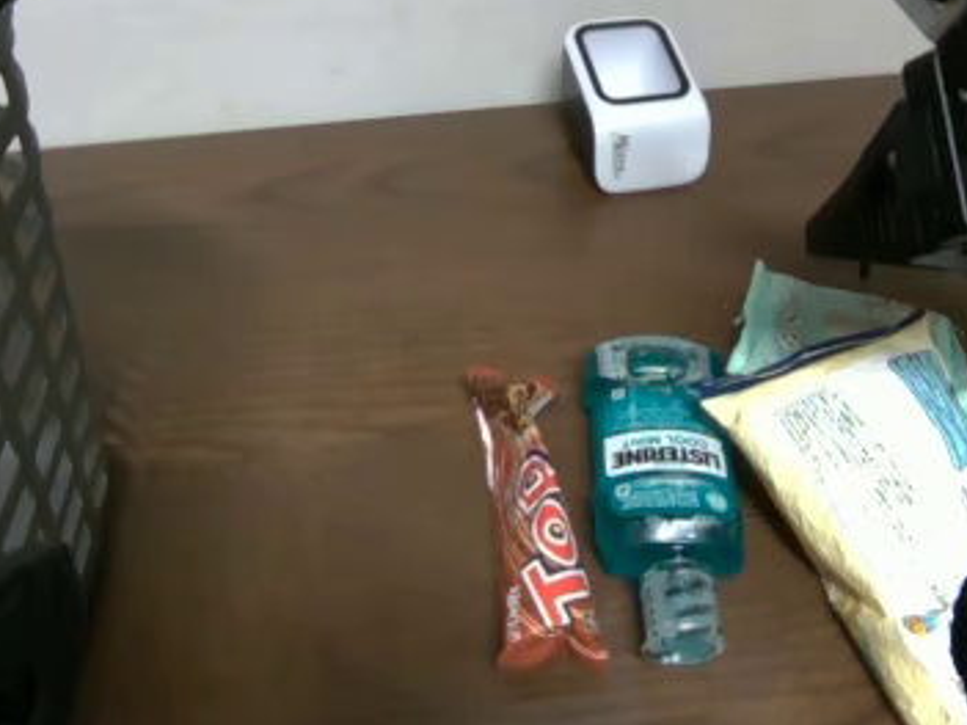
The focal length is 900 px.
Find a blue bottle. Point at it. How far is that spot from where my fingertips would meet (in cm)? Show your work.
Where the fingertips would meet: pixel (504, 593), depth: about 9.5 cm
Blue bottle: pixel (668, 527), depth: about 39.4 cm
Forward = object depth - fingertip depth = 39.4 - 9.5 = 29.9 cm
Right of the fingertips: about 6.9 cm
Down from the fingertips: about 7.7 cm
Distance = sqrt(forward^2 + right^2 + down^2) = sqrt(29.9^2 + 6.9^2 + 7.7^2) = 31.6 cm
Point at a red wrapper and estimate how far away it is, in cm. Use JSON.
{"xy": [546, 618], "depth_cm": 37.2}
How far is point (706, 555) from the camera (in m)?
0.395
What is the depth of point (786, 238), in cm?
61.9
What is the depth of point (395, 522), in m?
0.438
